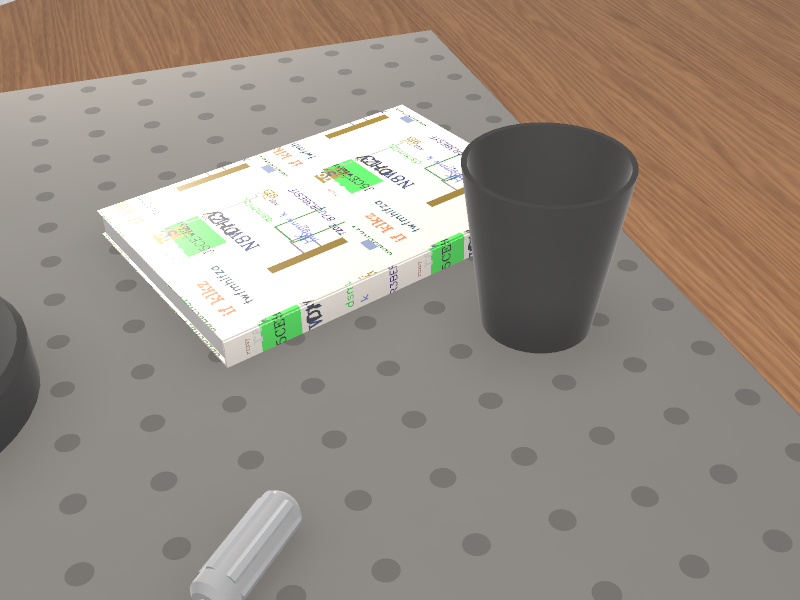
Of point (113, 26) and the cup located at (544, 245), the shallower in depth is the cup located at (544, 245).
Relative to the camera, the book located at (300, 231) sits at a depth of 59 cm.
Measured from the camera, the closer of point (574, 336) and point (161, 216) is point (574, 336).
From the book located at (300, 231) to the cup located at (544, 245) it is 17 cm.
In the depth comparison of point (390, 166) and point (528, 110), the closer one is point (390, 166).
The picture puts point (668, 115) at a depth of 262 cm.
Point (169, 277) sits 55 cm from the camera.
